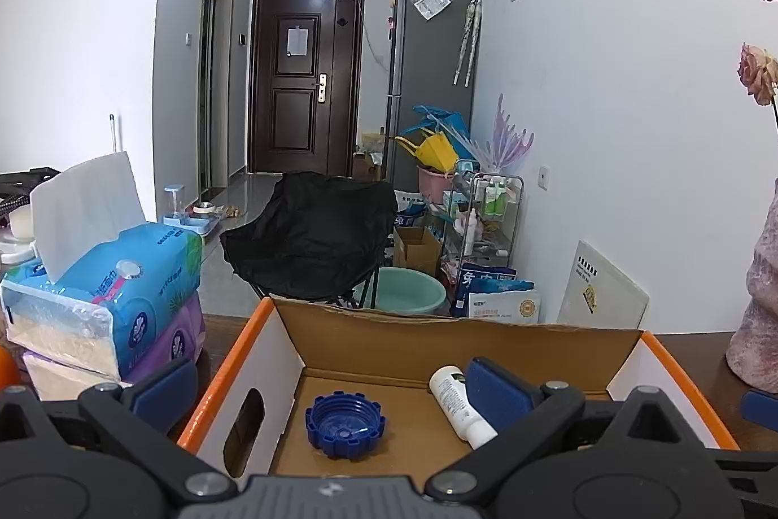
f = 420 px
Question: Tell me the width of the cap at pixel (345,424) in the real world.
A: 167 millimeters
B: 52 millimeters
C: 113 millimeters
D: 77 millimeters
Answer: B

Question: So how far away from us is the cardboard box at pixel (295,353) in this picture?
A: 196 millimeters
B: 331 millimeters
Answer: B

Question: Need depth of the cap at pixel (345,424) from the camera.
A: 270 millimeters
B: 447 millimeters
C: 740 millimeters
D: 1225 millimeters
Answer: A

